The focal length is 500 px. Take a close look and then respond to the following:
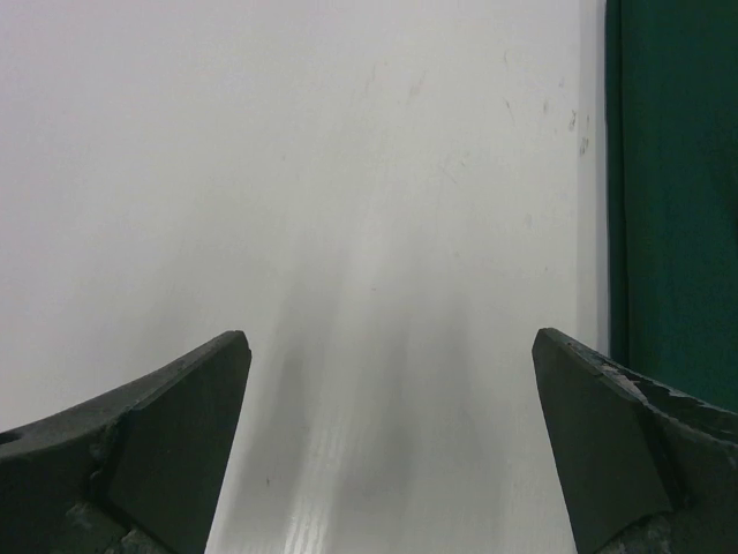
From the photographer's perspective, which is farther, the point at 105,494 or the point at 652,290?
the point at 652,290

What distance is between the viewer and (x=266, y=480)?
7.21 inches

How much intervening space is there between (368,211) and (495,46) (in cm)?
11.9

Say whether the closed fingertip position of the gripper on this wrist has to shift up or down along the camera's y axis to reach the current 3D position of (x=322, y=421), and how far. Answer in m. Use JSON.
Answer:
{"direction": "down", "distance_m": 0.036}

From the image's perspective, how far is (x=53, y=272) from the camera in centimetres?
21.5

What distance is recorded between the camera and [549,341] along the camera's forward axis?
0.132 meters

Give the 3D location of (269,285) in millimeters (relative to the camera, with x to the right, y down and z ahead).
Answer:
(-41, 4, 211)

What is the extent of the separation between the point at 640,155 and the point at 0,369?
0.281 metres

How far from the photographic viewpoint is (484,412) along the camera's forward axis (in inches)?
7.48

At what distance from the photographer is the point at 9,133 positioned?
24.2 cm

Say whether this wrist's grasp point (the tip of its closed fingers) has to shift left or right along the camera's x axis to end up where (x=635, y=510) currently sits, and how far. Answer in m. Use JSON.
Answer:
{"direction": "right", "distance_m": 0.040}

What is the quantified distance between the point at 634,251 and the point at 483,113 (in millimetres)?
98

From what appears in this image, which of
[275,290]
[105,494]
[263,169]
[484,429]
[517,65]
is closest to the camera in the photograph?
[105,494]

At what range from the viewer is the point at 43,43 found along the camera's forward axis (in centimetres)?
26.4

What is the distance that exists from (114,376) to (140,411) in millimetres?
125

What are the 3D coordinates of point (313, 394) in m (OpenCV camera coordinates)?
(-0.021, 0.045, 0.194)

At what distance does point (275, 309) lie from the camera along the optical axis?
207 millimetres

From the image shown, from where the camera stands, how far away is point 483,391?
0.193 meters

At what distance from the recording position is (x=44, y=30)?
26.7 centimetres

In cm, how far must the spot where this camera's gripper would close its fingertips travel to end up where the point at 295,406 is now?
6.4

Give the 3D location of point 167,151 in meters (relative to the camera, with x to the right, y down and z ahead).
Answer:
(-0.093, -0.058, 0.237)

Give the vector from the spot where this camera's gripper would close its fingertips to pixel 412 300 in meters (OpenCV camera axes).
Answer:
(0.011, -0.009, 0.058)

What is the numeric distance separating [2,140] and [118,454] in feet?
0.742

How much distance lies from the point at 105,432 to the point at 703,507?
0.088 meters

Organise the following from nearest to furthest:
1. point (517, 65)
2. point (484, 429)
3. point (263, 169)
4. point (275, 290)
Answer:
point (484, 429), point (275, 290), point (263, 169), point (517, 65)

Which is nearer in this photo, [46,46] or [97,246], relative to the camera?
[97,246]

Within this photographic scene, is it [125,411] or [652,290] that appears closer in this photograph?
[125,411]
